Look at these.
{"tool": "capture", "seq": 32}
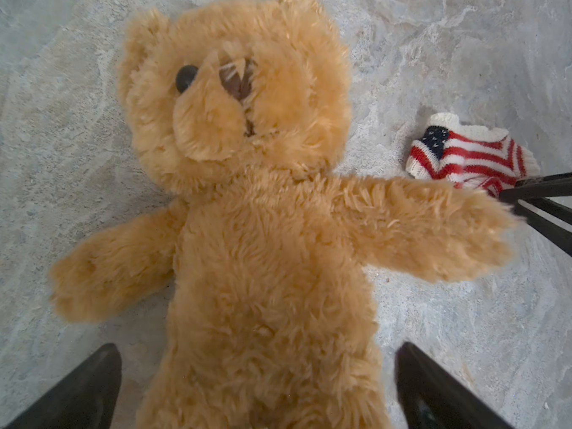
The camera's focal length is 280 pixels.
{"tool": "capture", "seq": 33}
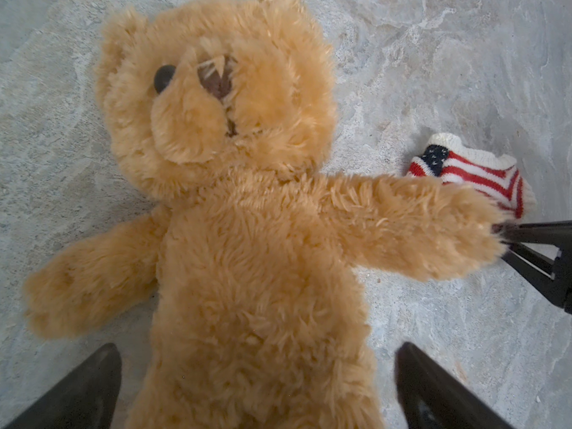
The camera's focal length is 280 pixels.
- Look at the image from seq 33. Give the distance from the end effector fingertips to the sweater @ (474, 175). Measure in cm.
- ~32 cm
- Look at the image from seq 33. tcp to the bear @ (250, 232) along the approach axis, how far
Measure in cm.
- ~4 cm
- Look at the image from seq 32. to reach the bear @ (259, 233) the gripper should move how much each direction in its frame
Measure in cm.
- right 0 cm, up 2 cm, forward 4 cm
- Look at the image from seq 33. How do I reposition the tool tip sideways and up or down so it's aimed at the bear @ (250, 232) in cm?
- left 0 cm, up 2 cm
